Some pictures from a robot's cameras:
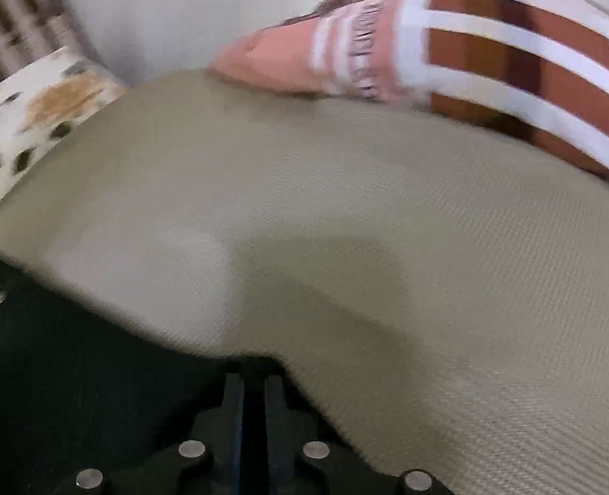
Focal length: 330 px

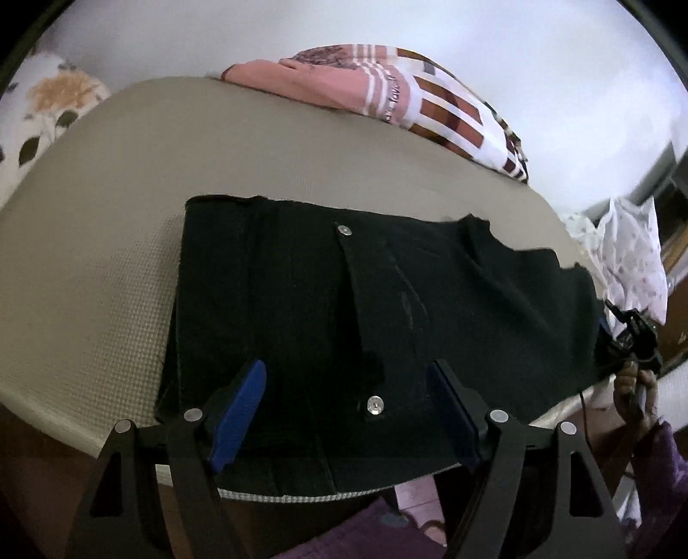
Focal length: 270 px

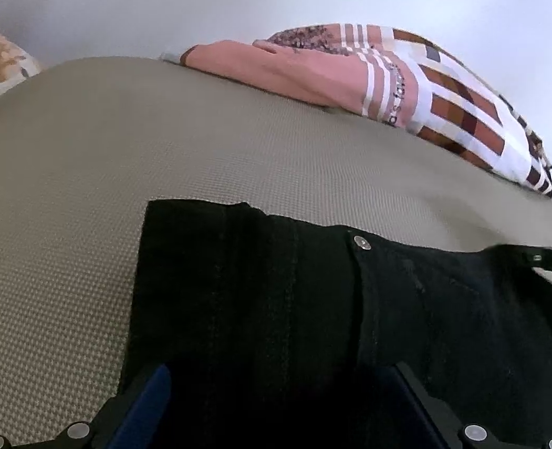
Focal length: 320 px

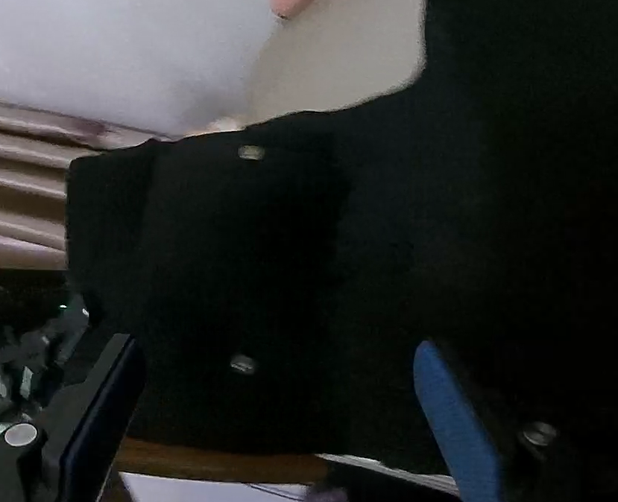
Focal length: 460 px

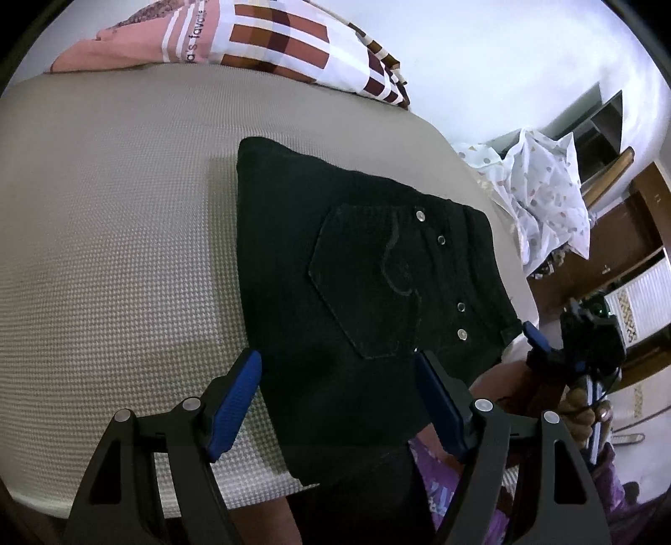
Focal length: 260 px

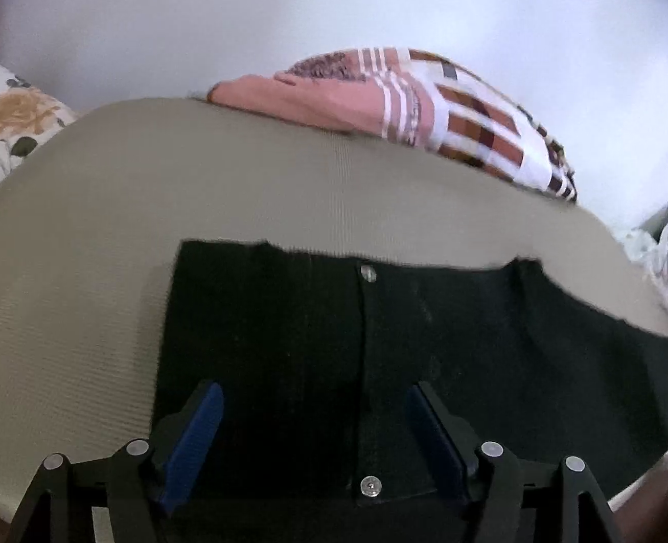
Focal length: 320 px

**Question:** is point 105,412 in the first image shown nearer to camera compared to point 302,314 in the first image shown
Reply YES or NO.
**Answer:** YES

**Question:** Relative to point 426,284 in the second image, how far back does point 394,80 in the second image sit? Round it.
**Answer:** 17 cm

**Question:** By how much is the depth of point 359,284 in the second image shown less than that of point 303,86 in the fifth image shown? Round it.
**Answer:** 16 cm

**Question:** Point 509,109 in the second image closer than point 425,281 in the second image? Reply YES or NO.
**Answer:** NO

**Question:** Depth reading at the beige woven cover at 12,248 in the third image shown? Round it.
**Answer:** 17 cm

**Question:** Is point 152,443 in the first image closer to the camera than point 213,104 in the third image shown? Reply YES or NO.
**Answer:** YES

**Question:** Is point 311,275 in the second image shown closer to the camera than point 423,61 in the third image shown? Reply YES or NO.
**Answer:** YES

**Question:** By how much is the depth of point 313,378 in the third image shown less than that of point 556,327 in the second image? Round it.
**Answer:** 17 cm

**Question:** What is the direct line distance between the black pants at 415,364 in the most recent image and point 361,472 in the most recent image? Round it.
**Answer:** 7 cm

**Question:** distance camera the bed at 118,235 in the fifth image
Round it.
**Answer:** 14 cm

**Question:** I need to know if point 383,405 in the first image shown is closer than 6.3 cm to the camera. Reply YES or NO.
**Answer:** NO

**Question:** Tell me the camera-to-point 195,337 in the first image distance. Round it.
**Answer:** 16 cm

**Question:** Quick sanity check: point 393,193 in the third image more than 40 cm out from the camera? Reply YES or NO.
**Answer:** NO

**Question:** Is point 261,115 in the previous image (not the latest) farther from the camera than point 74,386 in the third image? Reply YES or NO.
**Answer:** YES

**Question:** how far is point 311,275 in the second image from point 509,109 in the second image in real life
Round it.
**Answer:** 86 cm

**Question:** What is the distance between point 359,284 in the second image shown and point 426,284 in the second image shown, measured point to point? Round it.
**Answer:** 7 cm

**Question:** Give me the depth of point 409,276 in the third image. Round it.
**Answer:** 18 cm

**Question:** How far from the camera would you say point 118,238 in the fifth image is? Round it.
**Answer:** 14 cm

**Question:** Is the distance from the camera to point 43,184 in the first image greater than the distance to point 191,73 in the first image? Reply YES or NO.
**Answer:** NO

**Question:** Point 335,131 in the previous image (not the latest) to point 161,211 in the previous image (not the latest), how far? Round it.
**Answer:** 26 cm

